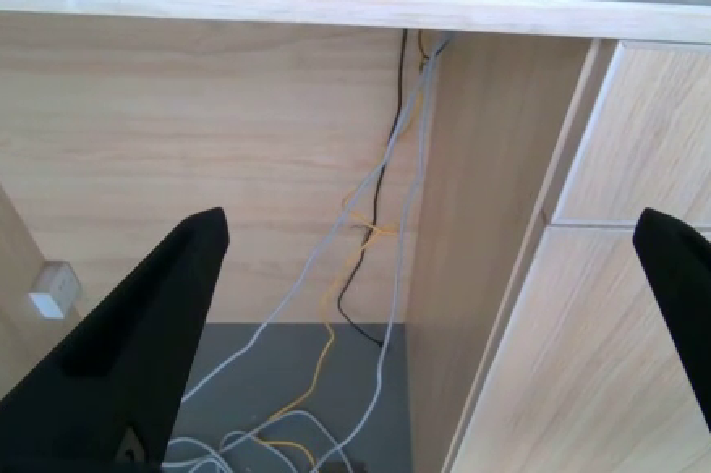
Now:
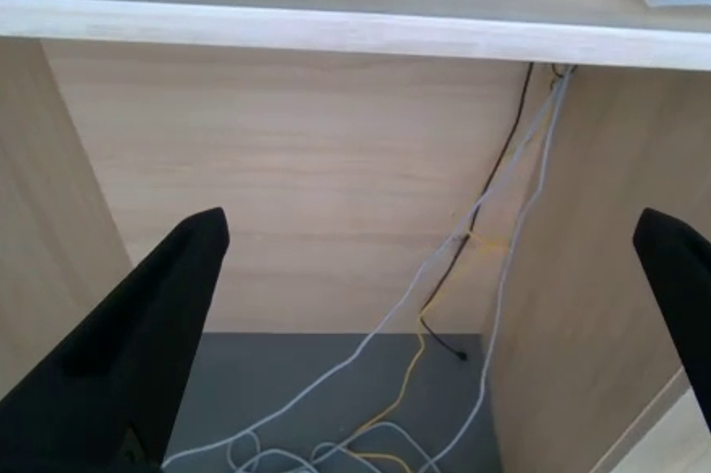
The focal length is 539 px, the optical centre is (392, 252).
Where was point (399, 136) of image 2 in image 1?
[281, 122]
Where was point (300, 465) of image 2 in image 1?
[206, 453]
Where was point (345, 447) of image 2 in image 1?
[255, 435]
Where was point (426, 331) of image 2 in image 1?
[344, 320]
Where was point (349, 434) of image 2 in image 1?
[260, 423]
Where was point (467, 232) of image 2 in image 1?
[370, 219]
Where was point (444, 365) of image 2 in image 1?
[360, 353]
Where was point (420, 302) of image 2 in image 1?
[333, 291]
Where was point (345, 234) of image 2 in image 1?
[248, 221]
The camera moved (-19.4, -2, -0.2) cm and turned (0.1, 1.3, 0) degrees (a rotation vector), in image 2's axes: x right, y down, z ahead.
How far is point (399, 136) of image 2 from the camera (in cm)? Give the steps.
Match in image 1: (281, 122)
Lens distortion: small
Corrected for the turn = (281, 122) rotated by (-0.1, -1.3, 0) degrees = (268, 122)
Disparity in x = 268 - 399 = -131 px
Pixels from centre = 268 - 392 = -124 px
Depth = (focal length * move right - pixels from centre * move ahead) / disparity = (539 * (-19.4) - (-124) * (-0.2)) / (-131) = (-10456.6 - 24.8) / (-131) = -10481.4 / (-131) = 80.0 cm
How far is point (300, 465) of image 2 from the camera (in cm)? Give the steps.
Match in image 1: (206, 453)
Lens distortion: small
Corrected for the turn = (206, 453) rotated by (-0.1, -1.3, 0) degrees = (192, 456)
Disparity in x = 192 - 300 = -108 px
Pixels from centre = 192 - 392 = -200 px
Depth = (focal length * move right - pixels from centre * move ahead) / disparity = (539 * (-19.4) - (-200) * (-0.2)) / (-108) = (-10456.6 - 40) / (-108) = -10496.6 / (-108) = 97.2 cm
